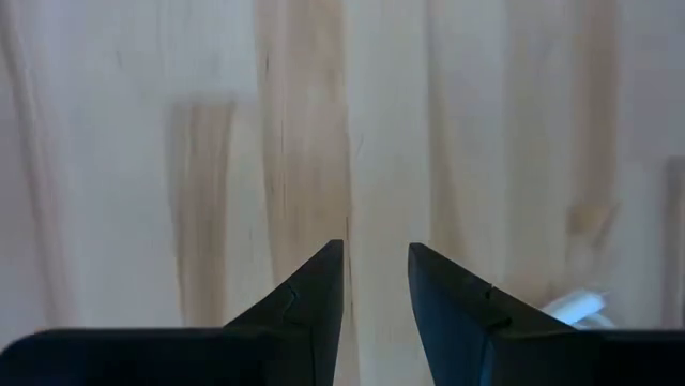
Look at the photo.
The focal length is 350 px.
Quick one: depth of the point at x=546, y=39 (mm)? Just the number. Answer: 207
How much distance separates the camera from the point at x=341, y=24 (mm)? Just the number. Answer: 179
Determine the distance from the point at x=515, y=29 to the point at x=614, y=55. [mm] Just the number. Answer: 75
camera to the point at x=515, y=29 distance pls
[mm] Just the number. Answer: 202
depth of the point at x=529, y=99
[mm] Just the number. Answer: 208
Quick one: how much further out is the point at x=619, y=32 than the point at x=285, y=114 (mm)? Just the number. Answer: 42
